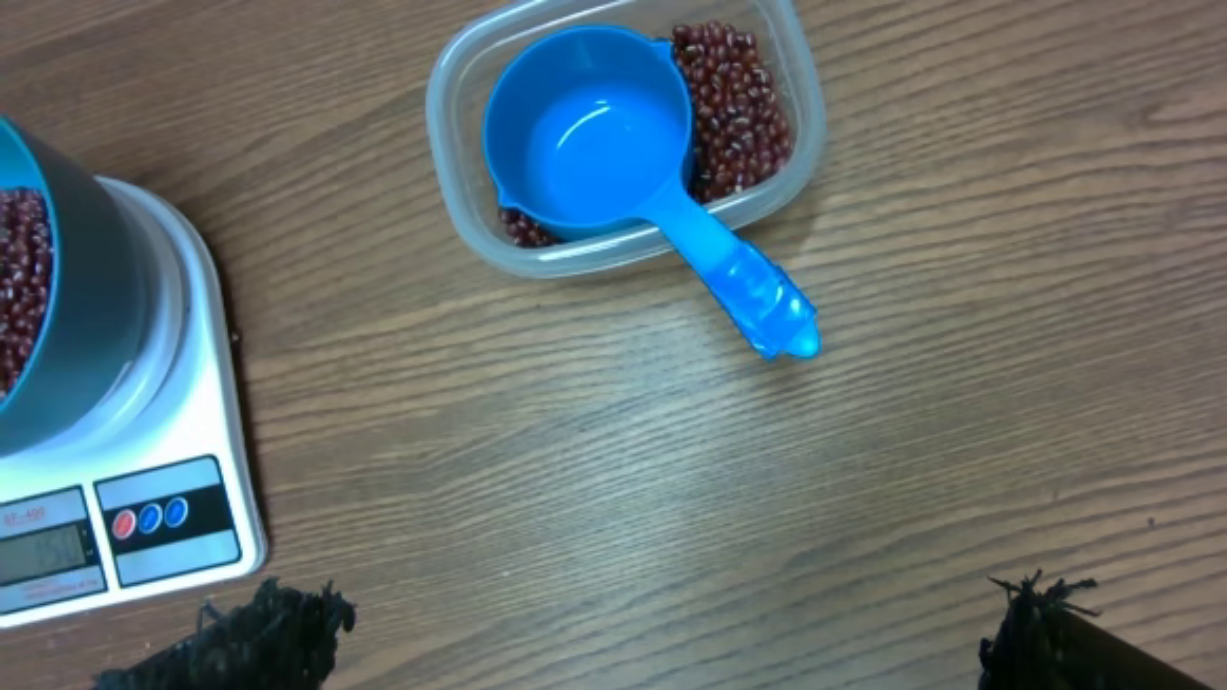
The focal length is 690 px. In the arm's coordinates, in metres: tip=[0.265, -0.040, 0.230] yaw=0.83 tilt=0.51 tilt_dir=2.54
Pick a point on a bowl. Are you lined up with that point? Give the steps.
Bowl: at (498, 34)
Going straight down, the gripper lands at: (707, 487)
Offset right in the image ≈ -0.088 m
Offset up in the image ≈ 0.194 m
Image right, in the arm's axes = (cos(yaw), sin(yaw)) = (cos(0.83), sin(0.83)) = (0.675, 0.738)
Image up, in the arm's axes = (-sin(yaw), cos(yaw)) = (-0.738, 0.675)
Move = offset right × image right + offset up × image up = -0.088 × (0.675, 0.738) + 0.194 × (-0.738, 0.675) = (-0.203, 0.066) m
Goal = tip + move = (0.265, -0.040) + (-0.203, 0.066) = (0.062, 0.026) m
Distance to move = √((-0.203)² + 0.066²) = 0.213 m
Lined up (within 0.02 m)? 0.213 ≥ 0.02, so no
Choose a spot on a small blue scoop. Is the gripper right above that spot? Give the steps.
Small blue scoop: at (587, 129)
Going straight down, the gripper lands at: (707, 487)
Offset right in the image ≈ -0.056 m
Offset up in the image ≈ 0.168 m
Image right, in the arm's axes = (cos(yaw), sin(yaw)) = (cos(0.83), sin(0.83)) = (0.675, 0.738)
Image up, in the arm's axes = (-sin(yaw), cos(yaw)) = (-0.738, 0.675)
Move = offset right × image right + offset up × image up = -0.056 × (0.675, 0.738) + 0.168 × (-0.738, 0.675) = (-0.162, 0.072) m
Goal = tip + move = (0.265, -0.040) + (-0.162, 0.072) = (0.103, 0.032) m
Distance to move = √((-0.162)² + 0.072²) = 0.177 m
Lined up (within 0.02 m)? 0.177 ≥ 0.02, so no
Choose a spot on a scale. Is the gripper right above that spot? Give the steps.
Scale: at (129, 505)
Going straight down, the gripper lands at: (707, 487)
Offset right in the image ≈ -0.289 m
Offset up in the image ≈ -0.013 m
Image right, in the arm's axes = (cos(yaw), sin(yaw)) = (cos(0.83), sin(0.83)) = (0.675, 0.738)
Image up, in the arm's axes = (-sin(yaw), cos(yaw)) = (-0.738, 0.675)
Move = offset right × image right + offset up × image up = -0.289 × (0.675, 0.738) + (-0.013) × (-0.738, 0.675) = (-0.185, -0.222) m
Goal = tip + move = (0.265, -0.040) + (-0.185, -0.222) = (0.080, -0.262) m
Distance to move = √((-0.185)² + (-0.222)²) = 0.289 m
Lined up (within 0.02 m)? 0.289 ≥ 0.02, so no
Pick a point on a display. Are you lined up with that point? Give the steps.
Display: at (45, 551)
Going straight down, the gripper lands at: (707, 487)
Offset right in the image ≈ -0.336 m
Offset up in the image ≈ -0.037 m
Image right, in the arm's axes = (cos(yaw), sin(yaw)) = (cos(0.83), sin(0.83)) = (0.675, 0.738)
Image up, in the arm's axes = (-sin(yaw), cos(yaw)) = (-0.738, 0.675)
Move = offset right × image right + offset up × image up = -0.336 × (0.675, 0.738) + (-0.037) × (-0.738, 0.675) = (-0.199, -0.273) m
Goal = tip + move = (0.265, -0.040) + (-0.199, -0.273) = (0.066, -0.313) m
Distance to move = √((-0.199)² + (-0.273)²) = 0.338 m
Lined up (within 0.02 m)? 0.338 ≥ 0.02, so no
